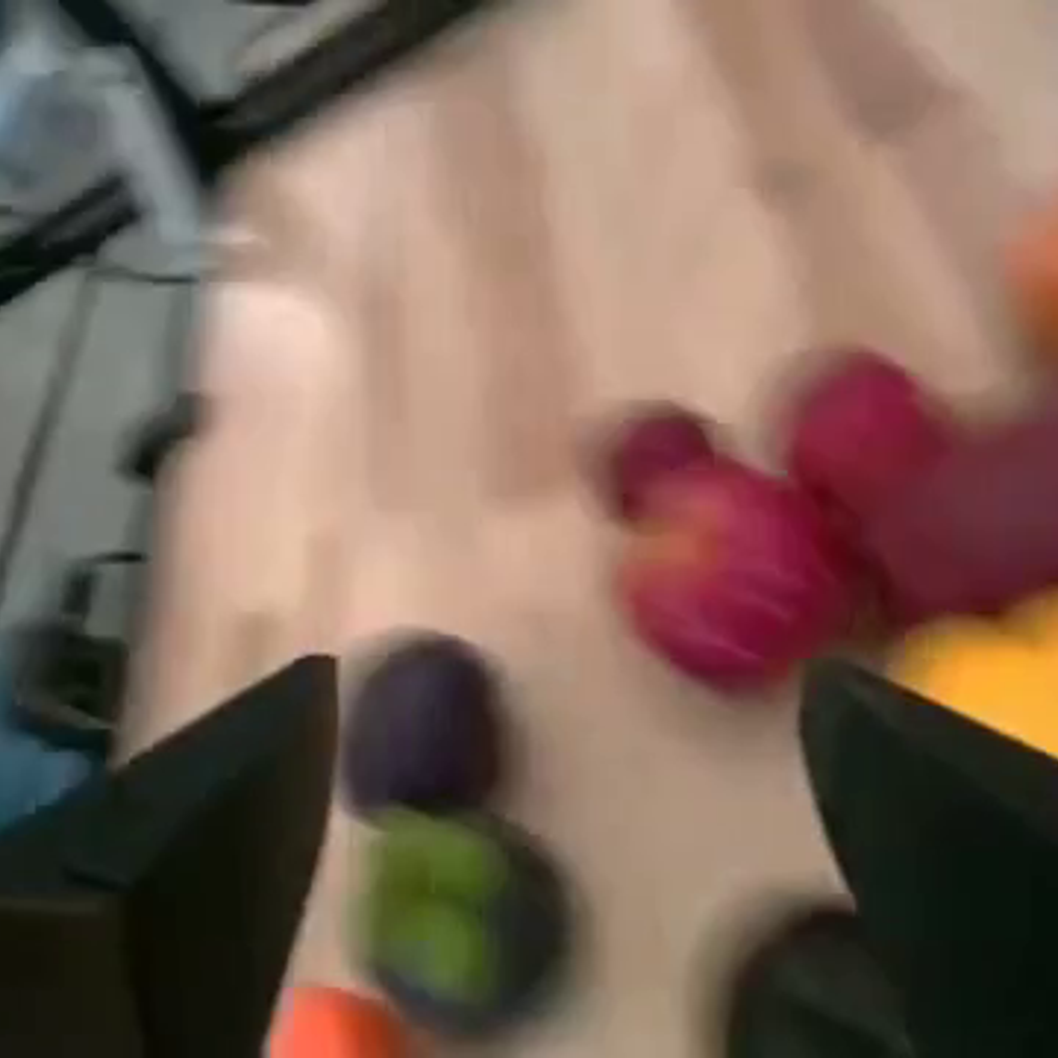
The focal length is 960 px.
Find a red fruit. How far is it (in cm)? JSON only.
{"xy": [733, 571], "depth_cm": 24.8}
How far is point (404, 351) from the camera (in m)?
0.458
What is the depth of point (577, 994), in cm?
26.0
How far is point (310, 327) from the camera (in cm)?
51.2
